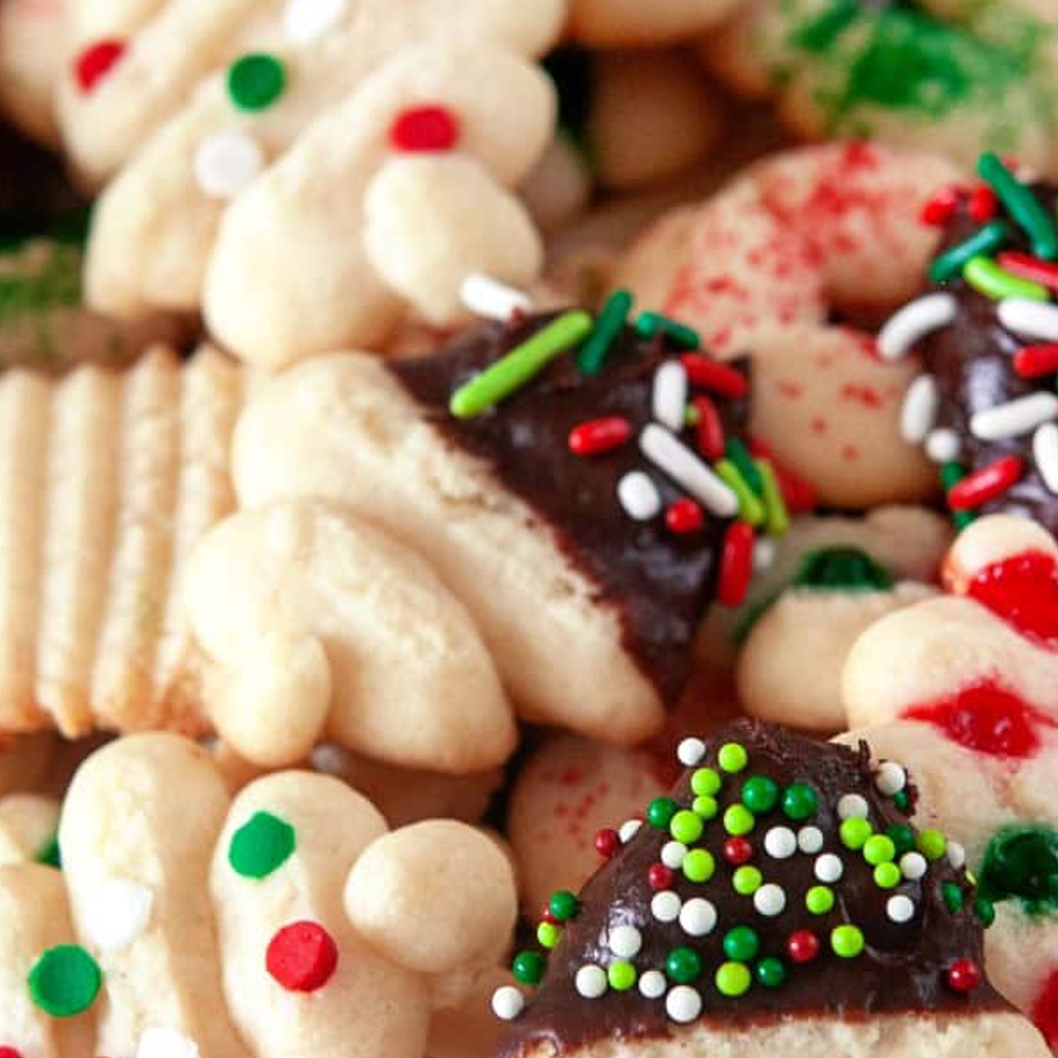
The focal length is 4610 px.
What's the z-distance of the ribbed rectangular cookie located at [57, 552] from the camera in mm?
363 millimetres.
